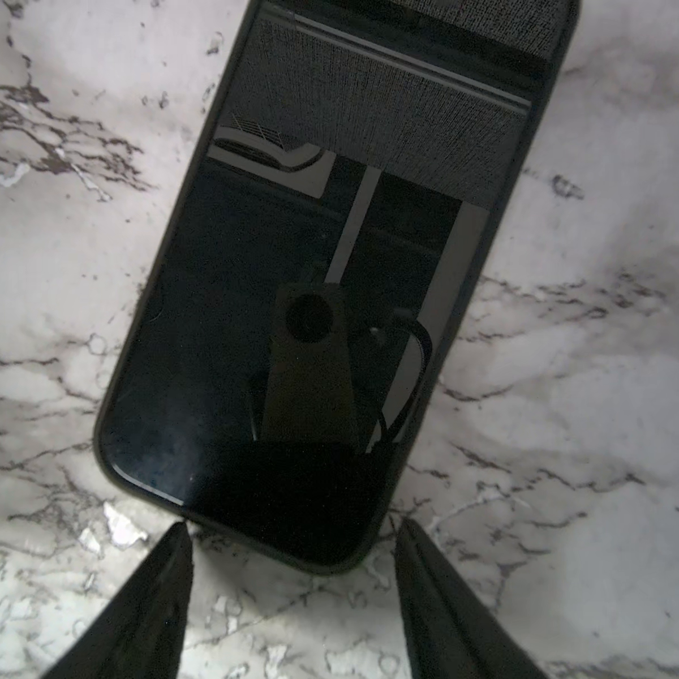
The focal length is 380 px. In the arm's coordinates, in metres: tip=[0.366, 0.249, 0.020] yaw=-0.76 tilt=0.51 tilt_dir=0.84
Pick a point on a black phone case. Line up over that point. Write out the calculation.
Black phone case: pixel (322, 543)
Going straight down, the gripper lands at: (293, 533)
Gap right in the image ≈ 0.007 m
Gap up in the image ≈ -0.003 m
Image right, in the arm's axes = (cos(yaw), sin(yaw)) = (cos(-0.76), sin(-0.76)) = (0.725, -0.689)
Image up, in the arm's axes = (-sin(yaw), cos(yaw)) = (0.689, 0.725)
Move = gap right · image right + gap up · image up = 0.007 · (0.725, -0.689) + (-0.003) · (0.689, 0.725) = (0.003, -0.007) m
New position = tip + move = (0.366, 0.249) + (0.003, -0.007) = (0.369, 0.242) m
Distance to move = √(0.003² + (-0.007)²) = 0.008 m
Lined up already (within 0.02 m)? 0.008 < 0.02, so yes
